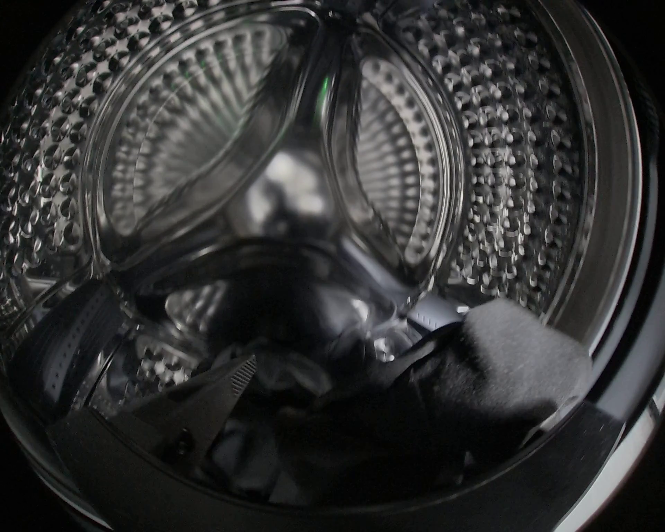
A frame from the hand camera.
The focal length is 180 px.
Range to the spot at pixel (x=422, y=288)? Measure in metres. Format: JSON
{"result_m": 0.272}
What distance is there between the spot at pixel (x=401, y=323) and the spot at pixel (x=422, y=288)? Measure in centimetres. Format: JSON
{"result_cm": 6.7}
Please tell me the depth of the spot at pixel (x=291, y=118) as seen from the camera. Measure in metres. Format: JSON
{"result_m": 0.121}
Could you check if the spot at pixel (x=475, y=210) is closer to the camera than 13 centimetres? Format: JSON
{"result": false}
